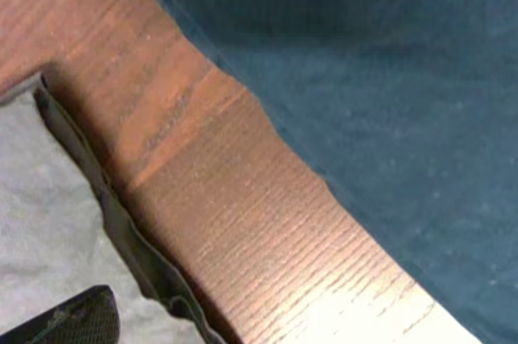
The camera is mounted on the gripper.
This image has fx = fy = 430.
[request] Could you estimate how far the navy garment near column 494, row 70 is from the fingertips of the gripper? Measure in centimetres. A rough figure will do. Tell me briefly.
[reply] Looks like 17 centimeters.
